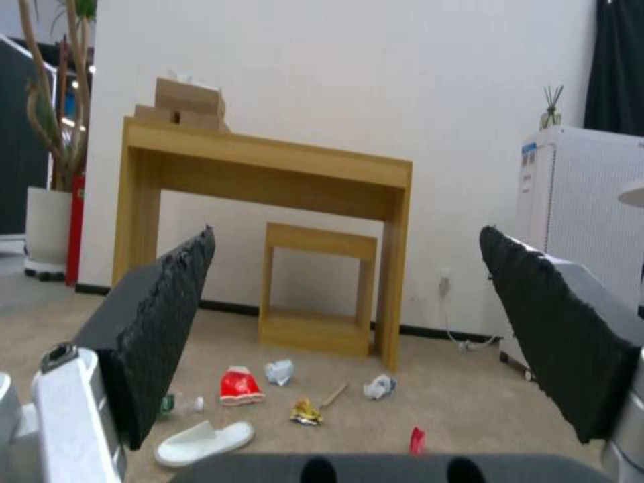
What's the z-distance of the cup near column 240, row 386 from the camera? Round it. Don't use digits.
one hundred twelve centimetres
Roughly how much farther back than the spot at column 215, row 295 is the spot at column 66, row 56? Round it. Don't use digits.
fifty-three centimetres
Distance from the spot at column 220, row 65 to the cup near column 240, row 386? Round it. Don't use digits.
one hundred sixty centimetres
